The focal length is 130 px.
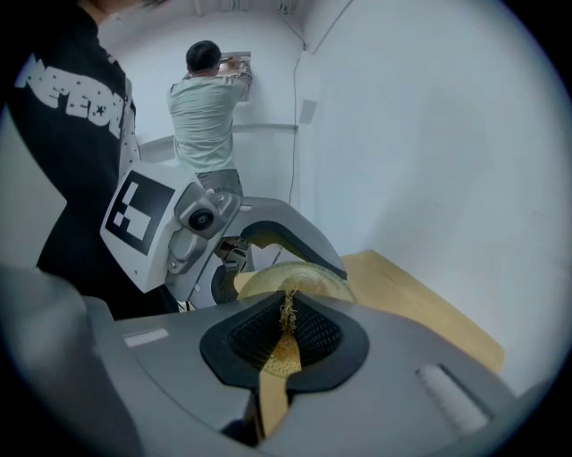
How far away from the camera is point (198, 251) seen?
9.0 cm

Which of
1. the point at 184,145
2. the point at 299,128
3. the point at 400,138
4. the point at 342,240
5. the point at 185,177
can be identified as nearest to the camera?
the point at 185,177

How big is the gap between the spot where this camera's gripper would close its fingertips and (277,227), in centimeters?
5.2

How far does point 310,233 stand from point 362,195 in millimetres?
567

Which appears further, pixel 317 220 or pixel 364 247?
pixel 317 220

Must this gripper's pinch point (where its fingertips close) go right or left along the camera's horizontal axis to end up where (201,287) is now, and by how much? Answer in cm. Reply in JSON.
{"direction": "left", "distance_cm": 6.4}

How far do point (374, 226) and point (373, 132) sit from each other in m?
0.39

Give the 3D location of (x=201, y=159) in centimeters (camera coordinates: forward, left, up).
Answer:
(54.3, 42.1, 31.5)

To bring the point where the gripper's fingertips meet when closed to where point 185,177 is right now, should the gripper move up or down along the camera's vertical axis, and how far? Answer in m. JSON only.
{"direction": "up", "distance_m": 0.089}

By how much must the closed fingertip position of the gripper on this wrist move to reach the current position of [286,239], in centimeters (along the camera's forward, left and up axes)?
(0.7, -0.4, 4.1)

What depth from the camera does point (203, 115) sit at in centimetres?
44.0

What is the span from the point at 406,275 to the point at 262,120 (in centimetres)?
122.1

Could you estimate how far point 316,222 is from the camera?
1.05 m

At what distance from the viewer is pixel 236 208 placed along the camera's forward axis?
106 millimetres

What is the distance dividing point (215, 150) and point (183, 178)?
64.9 centimetres

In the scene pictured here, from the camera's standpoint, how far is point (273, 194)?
42.84 inches

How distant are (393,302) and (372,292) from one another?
0.217 feet

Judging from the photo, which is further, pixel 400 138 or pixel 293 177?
pixel 293 177

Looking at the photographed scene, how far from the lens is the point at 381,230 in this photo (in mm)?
480

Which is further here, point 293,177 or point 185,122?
point 293,177

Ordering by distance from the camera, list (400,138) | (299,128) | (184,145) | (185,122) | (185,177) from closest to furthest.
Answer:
(185,177) < (400,138) < (185,122) < (184,145) < (299,128)

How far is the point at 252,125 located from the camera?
0.85 metres

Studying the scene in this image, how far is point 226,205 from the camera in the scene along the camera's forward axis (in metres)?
0.10

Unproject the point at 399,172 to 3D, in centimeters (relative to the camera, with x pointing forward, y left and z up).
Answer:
(36.3, -37.1, 17.6)

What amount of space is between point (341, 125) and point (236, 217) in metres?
0.78

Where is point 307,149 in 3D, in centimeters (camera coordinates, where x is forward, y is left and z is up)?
(99.7, -14.7, 60.7)

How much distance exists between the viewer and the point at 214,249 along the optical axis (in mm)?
99
